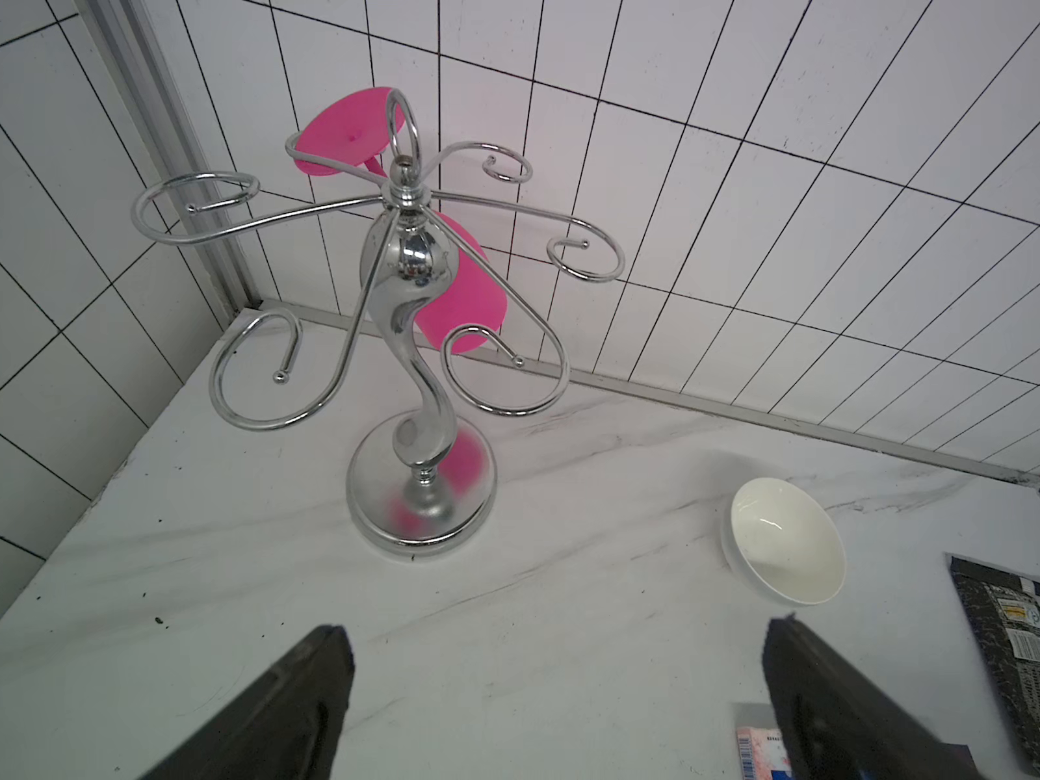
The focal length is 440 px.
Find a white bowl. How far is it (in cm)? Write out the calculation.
Pixel: (780, 532)
Edges: (763, 583), (813, 499)
Size in the image = sqrt((813 - 763)**2 + (583 - 499)**2) = 98 px
Actual size ~ 9.8 cm
Distance = focal length * actual size / size in the image = 440 * 9.8 / 98 = 44.0 cm
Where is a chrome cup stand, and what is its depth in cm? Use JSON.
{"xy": [421, 480], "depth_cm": 42.6}
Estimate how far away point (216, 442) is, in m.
0.43
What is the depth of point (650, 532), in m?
0.47
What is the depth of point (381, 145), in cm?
24.6
